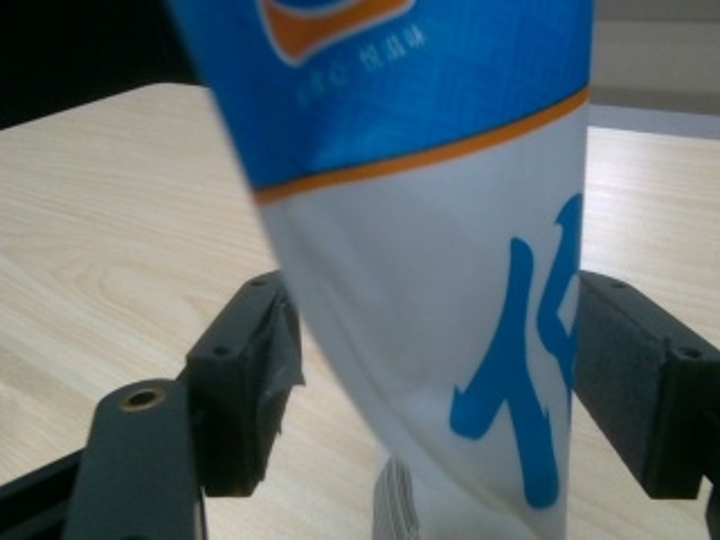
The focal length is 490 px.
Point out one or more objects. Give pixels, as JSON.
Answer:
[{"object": "bag", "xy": [439, 259]}]

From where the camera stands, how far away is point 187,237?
1.055ft

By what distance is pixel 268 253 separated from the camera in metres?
0.30

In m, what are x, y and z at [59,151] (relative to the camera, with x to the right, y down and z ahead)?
(-0.284, -0.112, 0.476)

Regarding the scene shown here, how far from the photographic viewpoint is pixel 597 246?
0.881ft

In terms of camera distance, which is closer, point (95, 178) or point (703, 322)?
point (703, 322)

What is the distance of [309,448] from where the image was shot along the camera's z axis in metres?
0.18

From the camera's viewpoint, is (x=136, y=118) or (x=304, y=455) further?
(x=136, y=118)

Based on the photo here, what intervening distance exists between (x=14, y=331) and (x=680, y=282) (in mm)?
341

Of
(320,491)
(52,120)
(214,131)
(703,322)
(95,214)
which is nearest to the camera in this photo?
(320,491)

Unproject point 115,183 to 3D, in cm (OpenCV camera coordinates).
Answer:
(-19.6, -7.0, 40.4)

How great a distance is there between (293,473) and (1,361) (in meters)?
0.17

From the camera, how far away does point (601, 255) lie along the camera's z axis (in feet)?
0.86

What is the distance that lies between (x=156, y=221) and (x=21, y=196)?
5.52 inches

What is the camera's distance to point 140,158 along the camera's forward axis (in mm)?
444

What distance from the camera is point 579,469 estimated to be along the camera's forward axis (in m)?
0.16

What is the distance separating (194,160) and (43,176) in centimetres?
12.8

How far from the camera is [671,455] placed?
69 mm
